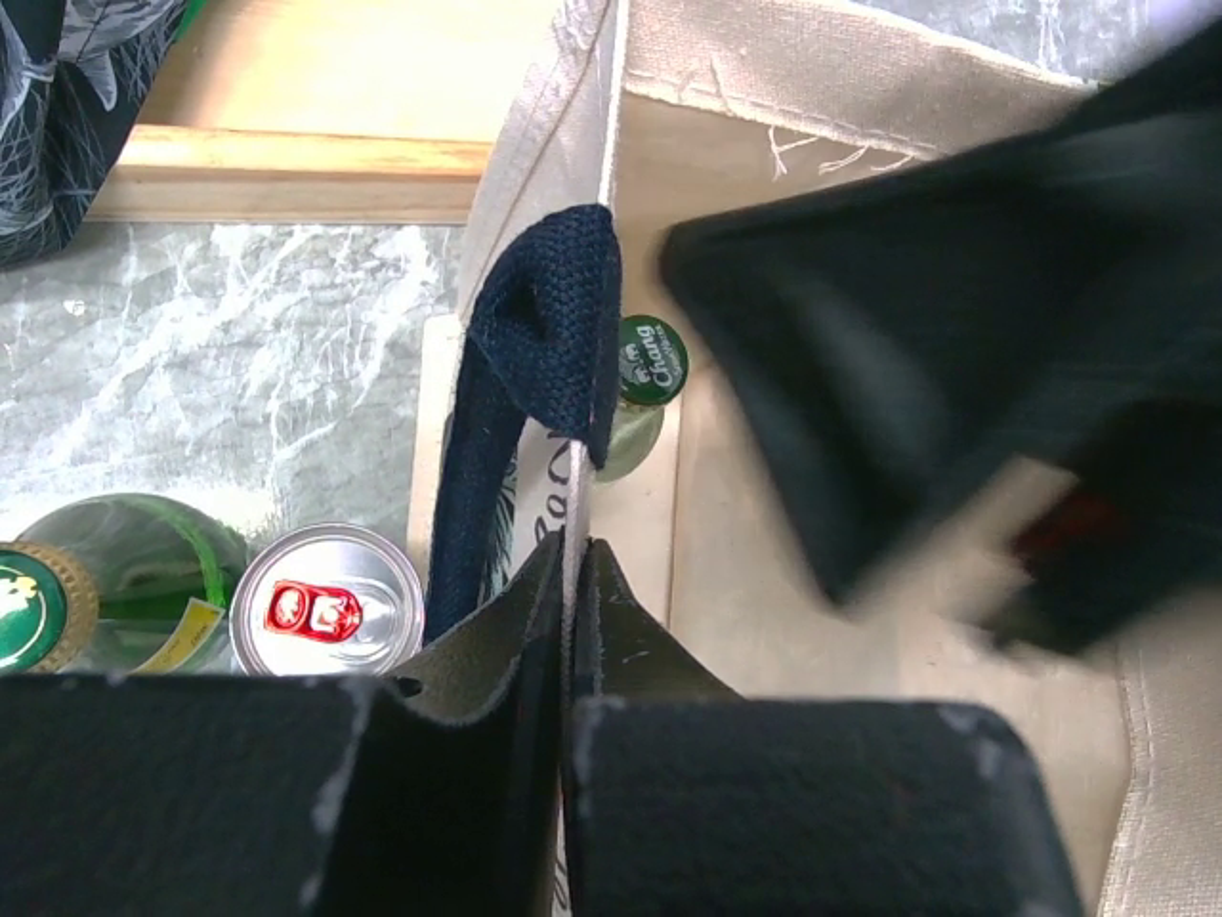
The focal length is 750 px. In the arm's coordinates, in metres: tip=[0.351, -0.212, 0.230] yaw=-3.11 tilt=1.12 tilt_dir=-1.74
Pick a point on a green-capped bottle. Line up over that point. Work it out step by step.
Green-capped bottle: at (652, 348)
Going straight down, the gripper lands at: (418, 583)
Gap right in the picture ≈ 0.035 m
Gap up in the picture ≈ 0.062 m
Picture right, in the arm's axes = (cos(yaw), sin(yaw)) = (cos(-3.11), sin(-3.11)) = (-1.000, -0.032)
Picture up, in the arm's axes = (-sin(yaw), cos(yaw)) = (0.032, -1.000)
Move = gap right × picture right + gap up × picture up = 0.035 × (-1.000, -0.032) + 0.062 × (0.032, -1.000) = (-0.033, -0.063) m
Target = tip + move = (0.351, -0.212) + (-0.033, -0.063) = (0.318, -0.275) m
Length of the move = √((-0.033)² + (-0.063)²) = 0.071 m
Lined up to begin with (within 0.02 m)? 0.071 ≥ 0.02, so no
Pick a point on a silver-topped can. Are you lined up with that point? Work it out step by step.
Silver-topped can: at (329, 602)
Going straight down, the gripper lands at: (418, 583)
Gap right in the picture ≈ -0.043 m
Gap up in the picture ≈ -0.011 m
Picture right, in the arm's axes = (cos(yaw), sin(yaw)) = (cos(-3.11), sin(-3.11)) = (-1.000, -0.032)
Picture up, in the arm's axes = (-sin(yaw), cos(yaw)) = (0.032, -1.000)
Move = gap right × picture right + gap up × picture up = -0.043 × (-1.000, -0.032) + (-0.011) × (0.032, -1.000) = (0.043, 0.012) m
Target = tip + move = (0.351, -0.212) + (0.043, 0.012) = (0.394, -0.200) m
Length of the move = √(0.043² + 0.012²) = 0.045 m
Lined up (within 0.02 m)? 0.045 ≥ 0.02, so no
